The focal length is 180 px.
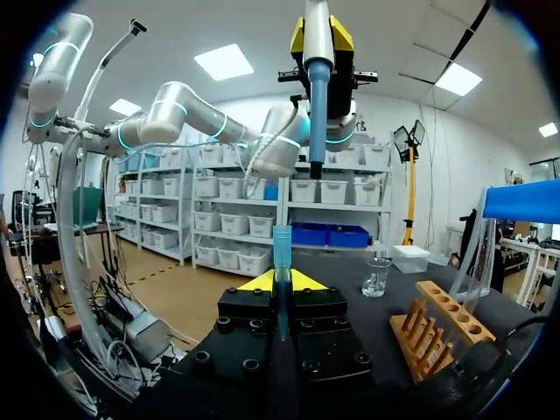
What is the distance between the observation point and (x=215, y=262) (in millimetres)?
2101

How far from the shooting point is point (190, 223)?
2.491 meters

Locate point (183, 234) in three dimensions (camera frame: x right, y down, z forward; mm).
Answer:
(-1464, 441, 2387)

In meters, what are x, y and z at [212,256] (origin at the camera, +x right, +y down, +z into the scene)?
(-0.876, 0.638, 2.080)

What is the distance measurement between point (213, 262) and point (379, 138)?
271.3 cm

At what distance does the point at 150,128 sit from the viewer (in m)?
0.372

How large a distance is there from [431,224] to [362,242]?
4.480 ft

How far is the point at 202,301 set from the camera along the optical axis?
1439mm

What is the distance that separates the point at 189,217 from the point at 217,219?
0.634 meters

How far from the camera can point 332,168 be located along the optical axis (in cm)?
186.4

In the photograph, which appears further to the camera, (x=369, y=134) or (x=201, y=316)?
(x=369, y=134)

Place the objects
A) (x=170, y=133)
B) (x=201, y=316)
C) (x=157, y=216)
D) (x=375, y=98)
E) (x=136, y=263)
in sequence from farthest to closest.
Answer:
(x=157, y=216) > (x=375, y=98) > (x=136, y=263) > (x=201, y=316) > (x=170, y=133)

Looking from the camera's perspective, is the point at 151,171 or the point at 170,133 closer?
the point at 170,133

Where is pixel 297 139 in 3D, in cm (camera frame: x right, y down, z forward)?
(3.1, -14.4, 39.2)

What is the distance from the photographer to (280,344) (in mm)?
220

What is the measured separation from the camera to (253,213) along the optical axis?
2.497 m

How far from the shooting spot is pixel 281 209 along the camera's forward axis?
192.9cm

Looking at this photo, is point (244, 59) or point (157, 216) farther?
point (157, 216)

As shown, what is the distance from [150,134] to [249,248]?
6.448ft

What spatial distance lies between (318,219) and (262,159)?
82.21 inches

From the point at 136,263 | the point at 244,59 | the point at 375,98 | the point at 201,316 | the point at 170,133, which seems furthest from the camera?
the point at 375,98

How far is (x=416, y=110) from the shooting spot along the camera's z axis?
2.021 m

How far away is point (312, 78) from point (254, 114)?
9.220 ft
